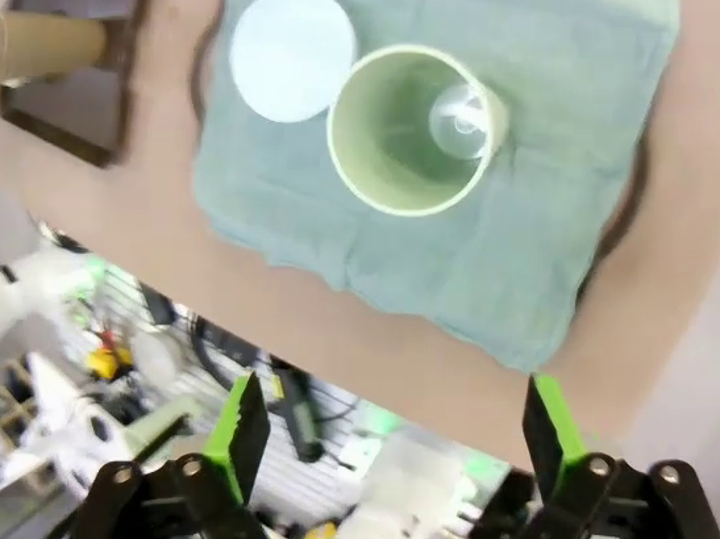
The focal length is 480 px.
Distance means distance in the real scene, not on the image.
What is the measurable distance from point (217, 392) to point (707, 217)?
2.674 ft

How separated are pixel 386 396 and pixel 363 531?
0.589ft

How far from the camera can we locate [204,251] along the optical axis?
541 mm

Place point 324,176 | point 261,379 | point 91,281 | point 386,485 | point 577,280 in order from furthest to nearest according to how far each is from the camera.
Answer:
point 91,281 > point 261,379 > point 386,485 > point 324,176 > point 577,280

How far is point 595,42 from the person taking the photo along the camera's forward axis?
0.298m

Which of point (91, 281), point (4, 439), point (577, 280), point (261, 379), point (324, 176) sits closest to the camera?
point (577, 280)

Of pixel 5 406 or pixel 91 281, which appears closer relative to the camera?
pixel 91 281

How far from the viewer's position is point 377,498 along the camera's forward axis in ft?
1.845

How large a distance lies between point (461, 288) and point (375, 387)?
0.542 feet

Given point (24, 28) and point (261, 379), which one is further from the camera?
point (261, 379)

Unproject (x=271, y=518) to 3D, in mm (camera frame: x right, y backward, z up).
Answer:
(-199, -937, -544)

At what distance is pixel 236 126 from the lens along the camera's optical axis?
451 mm

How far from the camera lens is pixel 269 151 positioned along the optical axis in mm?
451

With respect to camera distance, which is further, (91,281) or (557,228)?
(91,281)

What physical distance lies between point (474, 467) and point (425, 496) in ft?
0.352

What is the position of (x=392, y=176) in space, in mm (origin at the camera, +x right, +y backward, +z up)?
(20, -291, 57)

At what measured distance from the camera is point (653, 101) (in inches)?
11.81

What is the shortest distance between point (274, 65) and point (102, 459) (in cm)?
114.0

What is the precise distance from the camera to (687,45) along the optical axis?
0.273 m

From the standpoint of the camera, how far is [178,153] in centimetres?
50.7

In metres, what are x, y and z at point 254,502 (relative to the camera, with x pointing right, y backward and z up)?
(-0.235, -0.944, -0.509)

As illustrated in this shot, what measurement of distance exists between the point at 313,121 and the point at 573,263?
0.258 m

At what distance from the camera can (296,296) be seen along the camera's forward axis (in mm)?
506
